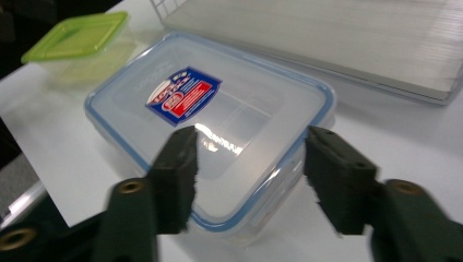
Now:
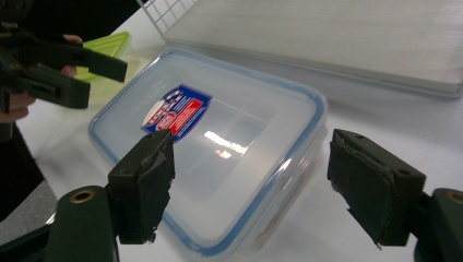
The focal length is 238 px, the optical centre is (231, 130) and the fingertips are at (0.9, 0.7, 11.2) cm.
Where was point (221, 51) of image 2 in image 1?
[222, 42]
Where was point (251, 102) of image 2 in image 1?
[261, 90]
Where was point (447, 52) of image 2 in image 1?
[438, 63]
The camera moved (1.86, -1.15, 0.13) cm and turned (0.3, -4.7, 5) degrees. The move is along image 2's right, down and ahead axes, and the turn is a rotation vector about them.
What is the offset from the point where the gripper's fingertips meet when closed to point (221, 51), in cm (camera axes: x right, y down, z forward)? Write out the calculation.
Match in image 1: (222, 42)
Lens distortion: small
Without the rotation = (222, 42) rotated by (-0.3, 4.7, -5) degrees = (234, 44)
Parallax in x = 234 - 221 = 13 px
Pixels from centre = 234 - 231 = 3 px
Depth = (focal length * move right - pixels from centre * move ahead) / parallax = (238 * 1.86 - 3 * 0.13) / 13 = (442.68 - 0.39) / 13 = 442.29 / 13 = 34.0 cm
Right of the camera = (x - centre x) * depth / focal length = (221 - 231) * 34.0 / 238 = -1.4 cm
Down from the camera = (y - centre y) * depth / focal length = (51 - 130) * 34.0 / 238 = -11.3 cm
Offset = (right, down, depth) - fingertips = (-1.4, -11.3, 34.0) - (0.9, 0.7, 11.2) = (-2.3, -12.0, 22.8) cm
Would the fingertips close on that exact spot? no
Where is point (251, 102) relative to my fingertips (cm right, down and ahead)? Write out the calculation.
Match in image 1: (261, 90)
Lens distortion: small
Without the rotation = (261, 90) rotated by (-0.3, 4.7, -5) degrees = (277, 87)
Parallax in x = 277 - 251 = 26 px
Pixels from centre = 277 - 231 = 46 px
Depth = (focal length * move right - pixels from centre * move ahead) / parallax = (238 * 1.86 - 46 * 0.13) / 26 = (442.68 - 5.98) / 26 = 436.7 / 26 = 16.8 cm
Right of the camera = (x - centre x) * depth / focal length = (251 - 231) * 16.8 / 238 = 1.4 cm
Down from the camera = (y - centre y) * depth / focal length = (102 - 130) * 16.8 / 238 = -2.0 cm
Offset = (right, down, depth) - fingertips = (1.4, -2.0, 16.8) - (0.9, 0.7, 11.2) = (0.5, -2.7, 5.6) cm
Would the fingertips close on that exact spot? no
